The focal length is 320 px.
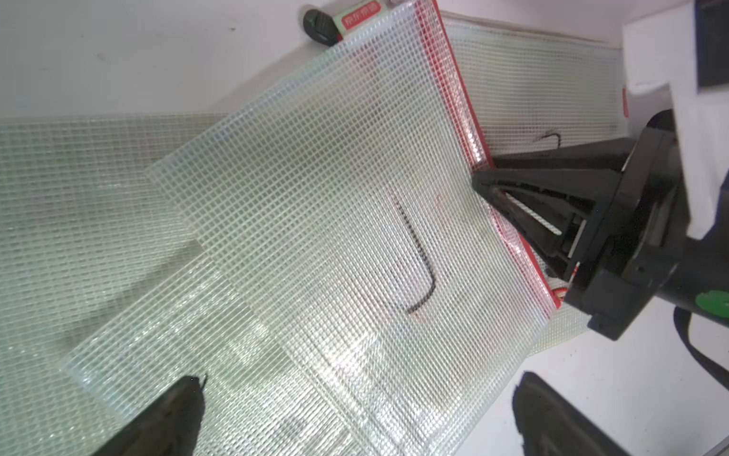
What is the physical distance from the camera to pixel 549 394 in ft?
0.276

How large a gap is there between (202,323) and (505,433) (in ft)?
0.818

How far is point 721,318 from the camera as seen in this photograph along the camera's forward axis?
6.24 inches

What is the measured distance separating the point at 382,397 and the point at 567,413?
0.486ft

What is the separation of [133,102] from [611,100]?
0.350 metres

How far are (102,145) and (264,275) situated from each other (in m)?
0.092

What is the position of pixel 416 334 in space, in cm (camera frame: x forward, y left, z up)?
(21.4, -3.4, -6.5)

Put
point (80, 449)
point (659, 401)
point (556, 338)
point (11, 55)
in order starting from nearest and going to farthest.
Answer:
point (11, 55), point (80, 449), point (556, 338), point (659, 401)

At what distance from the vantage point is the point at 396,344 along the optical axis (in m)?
0.208

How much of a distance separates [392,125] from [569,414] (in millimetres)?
153

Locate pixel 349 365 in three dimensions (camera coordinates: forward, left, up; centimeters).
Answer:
(19.6, 0.9, -7.7)

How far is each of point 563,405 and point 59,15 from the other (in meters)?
0.221

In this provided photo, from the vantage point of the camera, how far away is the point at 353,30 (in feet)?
0.566

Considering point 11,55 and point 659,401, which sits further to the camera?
point 659,401

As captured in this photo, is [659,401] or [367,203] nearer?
[367,203]

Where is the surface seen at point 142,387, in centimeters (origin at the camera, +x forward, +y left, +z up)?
(15.5, 10.6, -7.1)

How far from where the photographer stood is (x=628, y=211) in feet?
0.496

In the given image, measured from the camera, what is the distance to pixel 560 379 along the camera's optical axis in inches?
11.52

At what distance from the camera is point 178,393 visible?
0.086 metres

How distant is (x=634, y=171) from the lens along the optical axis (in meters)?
0.158

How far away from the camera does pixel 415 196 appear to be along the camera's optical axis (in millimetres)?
202

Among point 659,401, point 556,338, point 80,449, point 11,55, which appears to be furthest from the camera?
point 659,401

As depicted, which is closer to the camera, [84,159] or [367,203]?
[84,159]
